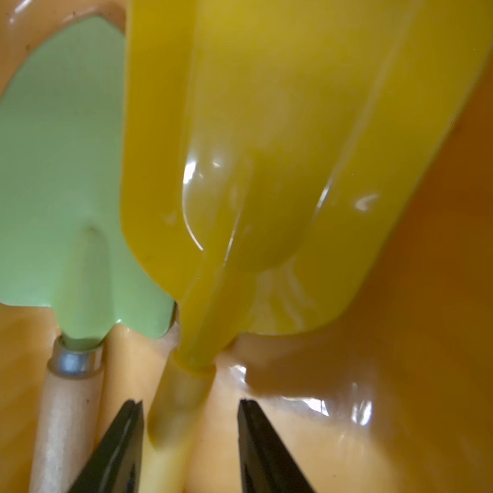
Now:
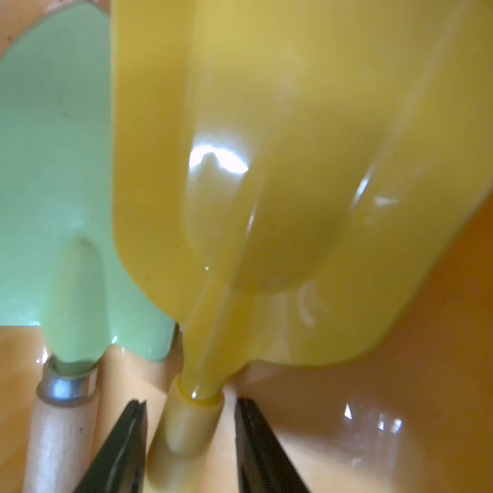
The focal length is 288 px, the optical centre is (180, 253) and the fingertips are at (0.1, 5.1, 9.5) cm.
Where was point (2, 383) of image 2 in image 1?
[15, 360]
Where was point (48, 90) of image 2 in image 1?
[62, 95]
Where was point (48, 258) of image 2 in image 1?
[60, 244]
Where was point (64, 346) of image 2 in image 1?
[72, 324]
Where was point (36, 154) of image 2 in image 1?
[50, 151]
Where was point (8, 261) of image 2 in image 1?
[23, 248]
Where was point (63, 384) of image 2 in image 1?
[71, 357]
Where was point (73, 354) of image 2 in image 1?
[81, 332]
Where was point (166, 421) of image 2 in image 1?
[165, 385]
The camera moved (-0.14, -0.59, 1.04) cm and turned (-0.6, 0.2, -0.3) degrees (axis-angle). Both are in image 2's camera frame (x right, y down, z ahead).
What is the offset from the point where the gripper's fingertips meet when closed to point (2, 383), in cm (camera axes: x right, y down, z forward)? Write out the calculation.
In image 1: (15, 360)
Lens distortion: small
Corrected for the turn = (15, 360) rotated by (0.6, -0.2, 0.3) degrees = (14, 356)
Disparity in y = 356 - 383 = -27 px
Pixels from centre = 356 - 253 = 103 px
Depth = (focal length * move down - pixels from centre * move ahead) / disparity = (288 * (-0.59) - 103 * 1.04) / (-27) = (-169.92 - 107.12) / (-27) = -277.04 / (-27) = 10.3 cm
Right of the camera ~ -6.4 cm
Down from the camera ~ 4.4 cm
From the fingertips = (right, down, depth) - fingertips = (-6.4, 4.4, 10.3) - (0.1, 5.1, 9.5) = (-6.5, -0.7, 0.8) cm
Between the fingers? no
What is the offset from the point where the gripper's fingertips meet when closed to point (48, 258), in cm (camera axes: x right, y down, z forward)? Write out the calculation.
In image 1: (60, 244)
Lens distortion: small, but non-square pixels can throw off triangulation
Estimated depth ~ 9.4 cm
Right of the camera = (x - centre x) * depth / focal length = (48 - 180) * 9.4 / 288 = -4.3 cm
Down from the camera = (y - centre y) * depth / focal length = (258 - 253) * 9.4 / 288 = 0.2 cm
From the fingertips = (right, down, depth) - fingertips = (-4.3, 0.2, 9.4) - (0.1, 5.1, 9.5) = (-4.4, -4.9, -0.1) cm
Between the fingers? no
